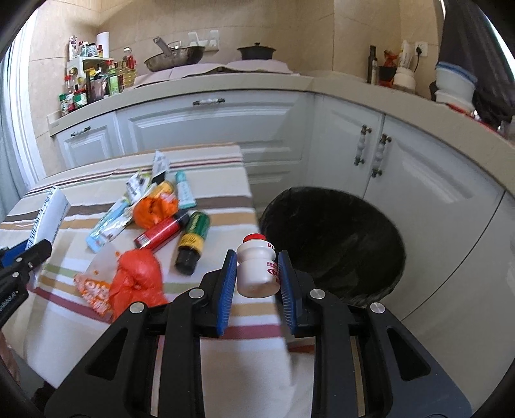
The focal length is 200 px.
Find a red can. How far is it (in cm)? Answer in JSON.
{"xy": [160, 231], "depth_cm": 18.6}
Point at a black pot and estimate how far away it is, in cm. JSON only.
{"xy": [255, 51], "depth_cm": 73.1}
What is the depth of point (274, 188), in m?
0.93
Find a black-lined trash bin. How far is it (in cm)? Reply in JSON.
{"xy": [334, 244], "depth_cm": 43.7}
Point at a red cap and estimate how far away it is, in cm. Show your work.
Location: (254, 237)
Endpoints: (244, 238), (264, 236)
Size in the image = √((264 - 244)² + (238 - 236)²) = 20 px
Real size ≈ 1.4 cm
Depth = focal length × real size / size in the image = 200 × 1.4 / 20 = 14.0 cm
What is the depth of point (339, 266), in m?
0.41
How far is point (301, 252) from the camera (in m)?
0.47
